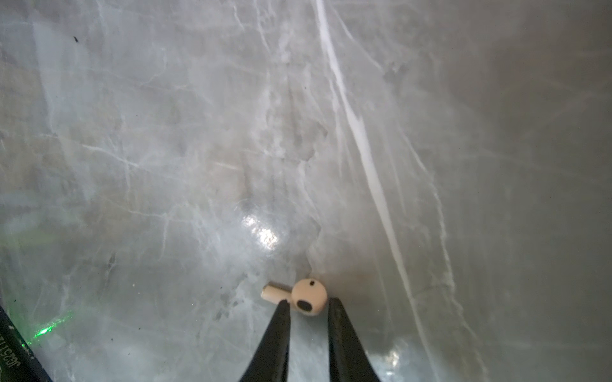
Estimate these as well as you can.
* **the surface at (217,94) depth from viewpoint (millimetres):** 110
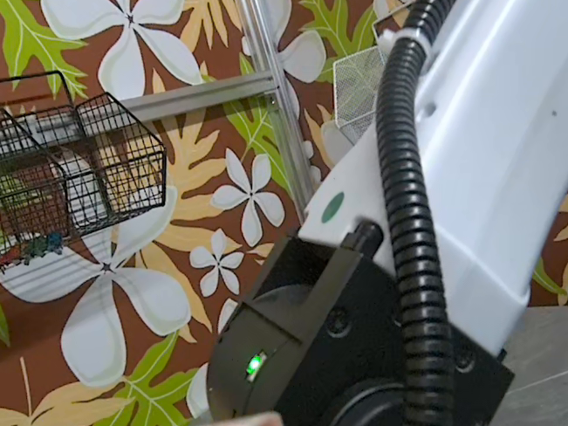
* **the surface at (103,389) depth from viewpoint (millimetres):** 754
